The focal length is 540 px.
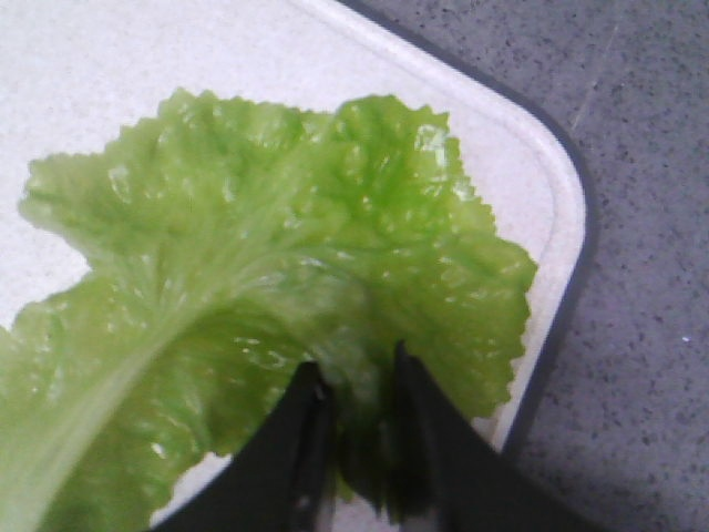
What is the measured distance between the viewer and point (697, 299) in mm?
183

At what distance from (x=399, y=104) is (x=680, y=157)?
114mm

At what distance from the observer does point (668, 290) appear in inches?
7.15

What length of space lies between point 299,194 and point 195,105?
0.134ft

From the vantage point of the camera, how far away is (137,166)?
0.134 meters

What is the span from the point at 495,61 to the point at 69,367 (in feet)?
0.543

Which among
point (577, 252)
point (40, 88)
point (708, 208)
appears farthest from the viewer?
point (708, 208)

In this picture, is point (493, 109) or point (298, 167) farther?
point (493, 109)

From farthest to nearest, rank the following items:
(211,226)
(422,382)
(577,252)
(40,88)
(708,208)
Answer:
(708,208), (577,252), (40,88), (211,226), (422,382)

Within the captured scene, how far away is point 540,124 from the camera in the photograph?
0.598ft

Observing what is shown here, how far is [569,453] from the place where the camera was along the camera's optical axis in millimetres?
157

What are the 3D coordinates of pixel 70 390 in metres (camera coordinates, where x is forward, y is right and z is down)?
(0.113, -0.057, 0.028)

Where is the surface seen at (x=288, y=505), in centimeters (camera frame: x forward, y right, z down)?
(6.6, -0.8, 3.0)

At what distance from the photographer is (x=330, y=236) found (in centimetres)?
13.1

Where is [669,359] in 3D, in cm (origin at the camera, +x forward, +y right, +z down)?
(17.4, 10.1, 3.4)

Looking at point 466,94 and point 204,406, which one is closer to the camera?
point 204,406

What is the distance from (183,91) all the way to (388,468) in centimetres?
11.4

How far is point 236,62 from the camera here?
6.59 inches

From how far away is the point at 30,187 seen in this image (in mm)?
132

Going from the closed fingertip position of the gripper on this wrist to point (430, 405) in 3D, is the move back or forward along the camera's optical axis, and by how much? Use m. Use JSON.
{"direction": "back", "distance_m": 0.025}

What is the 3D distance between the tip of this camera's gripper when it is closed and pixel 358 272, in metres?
0.030

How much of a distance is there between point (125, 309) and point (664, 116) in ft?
0.647

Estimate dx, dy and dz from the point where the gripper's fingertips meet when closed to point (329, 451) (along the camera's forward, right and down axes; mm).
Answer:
(-18, -7, 4)

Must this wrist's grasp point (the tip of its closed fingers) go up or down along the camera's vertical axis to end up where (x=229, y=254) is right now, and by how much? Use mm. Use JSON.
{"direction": "up", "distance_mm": 32}

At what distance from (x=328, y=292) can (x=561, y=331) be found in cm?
8.5

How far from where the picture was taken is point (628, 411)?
16.5cm

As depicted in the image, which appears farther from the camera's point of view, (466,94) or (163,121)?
(466,94)
